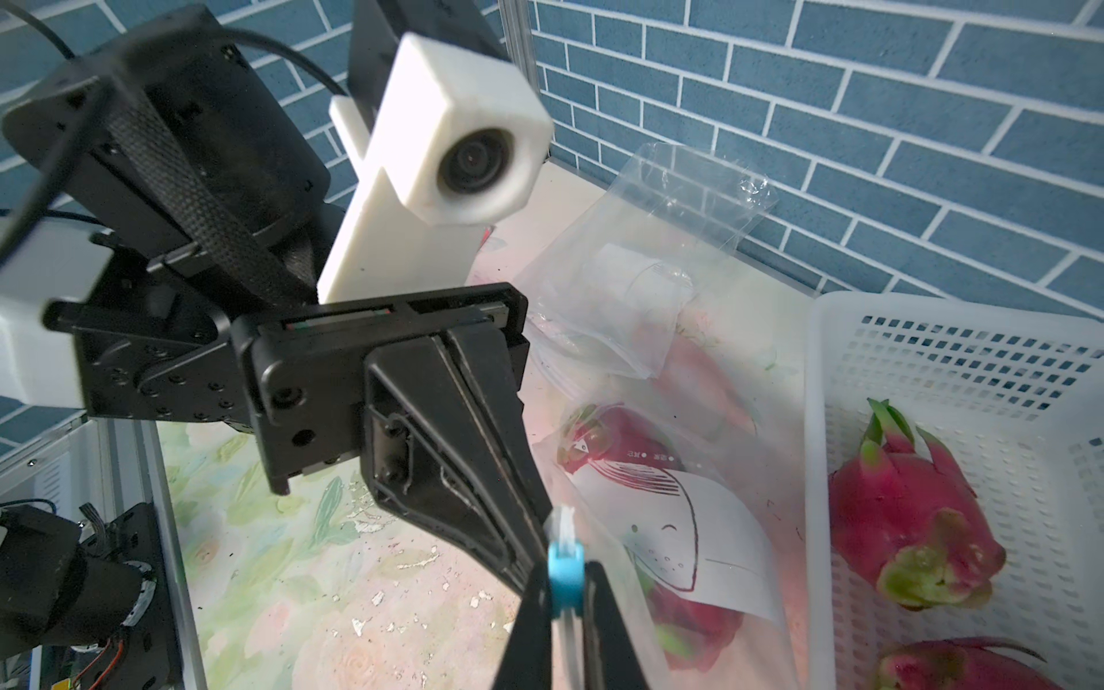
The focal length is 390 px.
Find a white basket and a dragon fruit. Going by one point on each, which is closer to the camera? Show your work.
White basket: at (995, 375), depth ≈ 33.8 cm
Dragon fruit: at (914, 540), depth ≈ 24.7 cm
Depths: 24.7 < 33.8
Closer to the camera: dragon fruit
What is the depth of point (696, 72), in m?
0.461
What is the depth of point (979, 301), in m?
0.384
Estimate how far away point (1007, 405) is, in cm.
35.0
